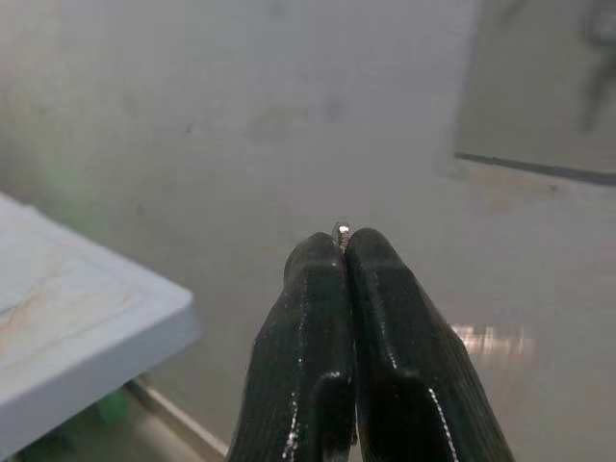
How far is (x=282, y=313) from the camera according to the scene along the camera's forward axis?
2.61 inches

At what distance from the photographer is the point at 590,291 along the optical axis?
13.67 inches

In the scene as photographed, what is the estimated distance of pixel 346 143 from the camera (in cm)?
45.2

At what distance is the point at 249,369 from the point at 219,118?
0.552 m

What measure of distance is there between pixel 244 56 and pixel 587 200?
1.353ft

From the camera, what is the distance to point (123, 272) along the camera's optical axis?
0.403 metres

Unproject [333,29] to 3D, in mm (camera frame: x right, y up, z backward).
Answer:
(28, 213, -417)

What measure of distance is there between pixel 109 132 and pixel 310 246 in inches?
33.34

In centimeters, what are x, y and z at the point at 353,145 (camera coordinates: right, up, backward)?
(5.4, 9.4, -44.8)

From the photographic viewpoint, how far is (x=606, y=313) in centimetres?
34.5

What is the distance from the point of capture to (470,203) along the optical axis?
1.273 feet

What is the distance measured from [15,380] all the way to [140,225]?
0.583 meters

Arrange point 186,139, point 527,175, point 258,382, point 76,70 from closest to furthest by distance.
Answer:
point 258,382
point 527,175
point 186,139
point 76,70

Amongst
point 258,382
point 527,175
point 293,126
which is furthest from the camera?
point 293,126

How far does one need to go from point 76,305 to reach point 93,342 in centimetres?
6.0

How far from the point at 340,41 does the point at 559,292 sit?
13.10 inches

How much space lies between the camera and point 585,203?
329 millimetres

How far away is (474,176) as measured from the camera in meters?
0.378

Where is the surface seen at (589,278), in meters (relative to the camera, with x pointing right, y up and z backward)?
(0.251, -0.045, -0.345)

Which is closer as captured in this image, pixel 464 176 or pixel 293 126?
pixel 464 176

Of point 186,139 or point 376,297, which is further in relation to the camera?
point 186,139

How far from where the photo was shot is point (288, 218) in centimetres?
54.8
